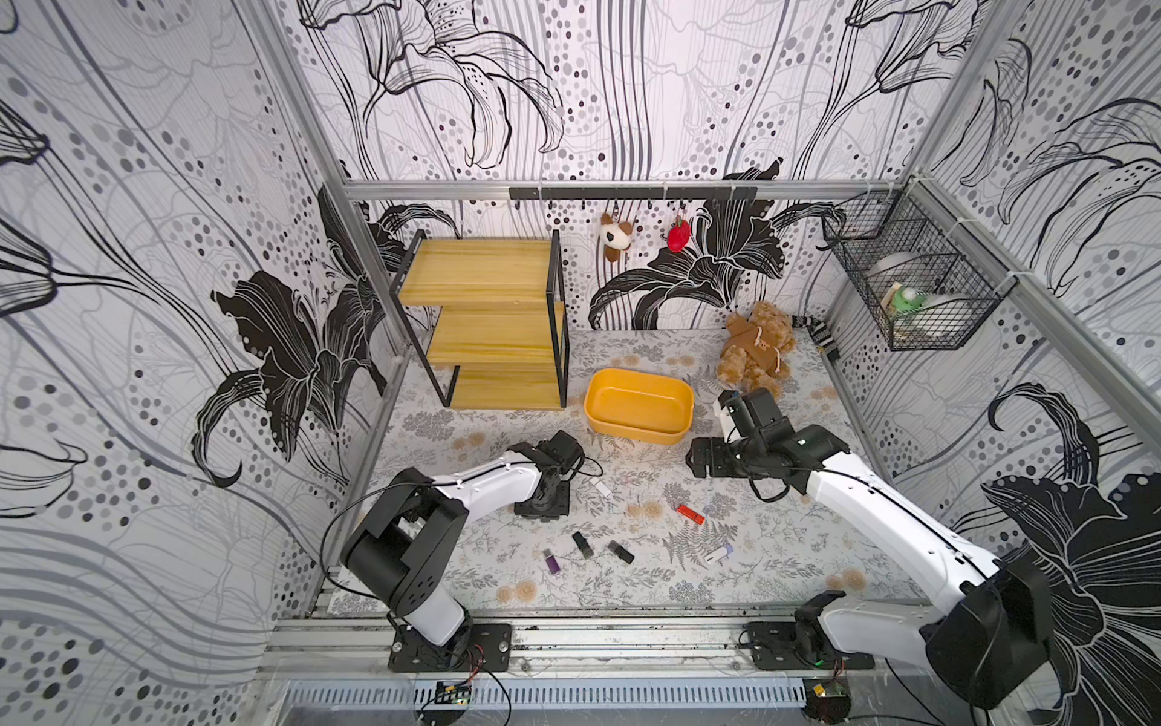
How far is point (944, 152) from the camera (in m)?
0.859
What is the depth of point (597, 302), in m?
1.207
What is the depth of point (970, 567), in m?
0.422
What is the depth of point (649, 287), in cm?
118.1
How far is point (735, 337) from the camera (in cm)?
111.0
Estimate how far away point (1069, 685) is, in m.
0.625
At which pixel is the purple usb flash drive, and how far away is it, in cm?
(552, 563), 84.5 cm
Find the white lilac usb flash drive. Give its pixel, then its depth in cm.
(726, 550), 85.0 cm
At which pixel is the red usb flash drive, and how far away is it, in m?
(686, 510), 0.912 m
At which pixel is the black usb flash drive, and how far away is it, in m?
(585, 548), 0.859 m
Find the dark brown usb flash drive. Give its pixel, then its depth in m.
(627, 557), 0.850 m
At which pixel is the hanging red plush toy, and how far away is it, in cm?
(678, 234), 96.4 cm
